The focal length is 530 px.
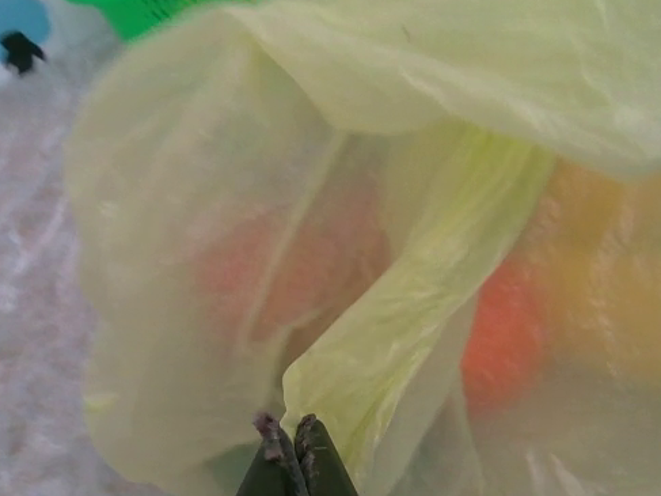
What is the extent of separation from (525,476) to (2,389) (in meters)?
0.27

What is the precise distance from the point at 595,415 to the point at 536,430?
25 mm

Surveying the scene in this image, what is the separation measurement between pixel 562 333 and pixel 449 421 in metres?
0.06

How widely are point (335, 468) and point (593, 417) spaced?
0.19 m

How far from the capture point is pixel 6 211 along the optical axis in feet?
1.22

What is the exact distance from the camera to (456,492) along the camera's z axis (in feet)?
0.71

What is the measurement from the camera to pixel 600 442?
0.22 metres

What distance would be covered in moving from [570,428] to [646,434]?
2.9cm

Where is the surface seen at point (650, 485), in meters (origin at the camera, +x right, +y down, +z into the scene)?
(0.128, 0.095, 0.218)

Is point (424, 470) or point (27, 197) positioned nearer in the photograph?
point (424, 470)

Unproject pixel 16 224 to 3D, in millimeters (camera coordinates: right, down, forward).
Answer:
(-224, -17, 362)

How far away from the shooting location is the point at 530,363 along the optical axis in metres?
0.23

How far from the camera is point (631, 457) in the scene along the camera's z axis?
221 millimetres

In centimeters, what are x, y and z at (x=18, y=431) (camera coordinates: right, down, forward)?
(-16.3, 9.6, 26.1)

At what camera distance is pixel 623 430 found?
8.84 inches

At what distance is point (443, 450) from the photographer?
22.0 cm

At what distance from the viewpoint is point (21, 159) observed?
16.14 inches

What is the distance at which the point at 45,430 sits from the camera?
260 mm
